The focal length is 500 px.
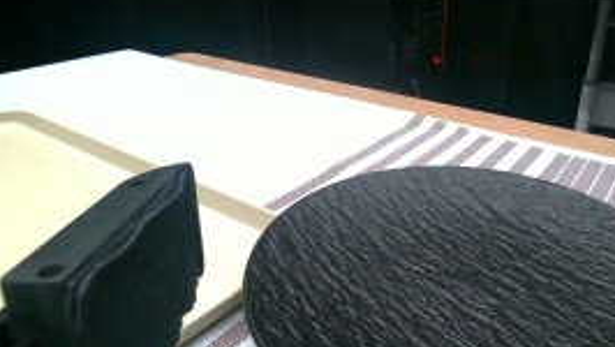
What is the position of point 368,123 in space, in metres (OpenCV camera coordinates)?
(0.060, -0.048, 0.478)

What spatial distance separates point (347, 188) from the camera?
312 millimetres

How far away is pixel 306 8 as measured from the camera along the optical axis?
63.36 inches

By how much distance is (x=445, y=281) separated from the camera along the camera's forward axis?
243 millimetres

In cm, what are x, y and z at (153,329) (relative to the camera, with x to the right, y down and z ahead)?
(-2.3, 2.3, 8.1)

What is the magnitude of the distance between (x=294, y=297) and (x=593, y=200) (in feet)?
0.605

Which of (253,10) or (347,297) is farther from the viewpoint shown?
(253,10)

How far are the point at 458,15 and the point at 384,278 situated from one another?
1942 millimetres

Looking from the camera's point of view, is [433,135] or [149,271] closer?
[149,271]

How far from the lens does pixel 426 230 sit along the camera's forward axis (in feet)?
0.926

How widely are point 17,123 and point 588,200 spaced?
48.9cm

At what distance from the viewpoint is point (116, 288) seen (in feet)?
0.234

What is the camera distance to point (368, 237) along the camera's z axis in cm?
27.7

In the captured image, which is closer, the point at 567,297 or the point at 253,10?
the point at 567,297

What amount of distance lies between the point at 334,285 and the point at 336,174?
148mm

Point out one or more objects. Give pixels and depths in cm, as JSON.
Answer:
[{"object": "plate", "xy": [477, 292], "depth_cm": 23.5}]

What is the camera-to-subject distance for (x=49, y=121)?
0.474 m

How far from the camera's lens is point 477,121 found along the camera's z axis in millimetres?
498
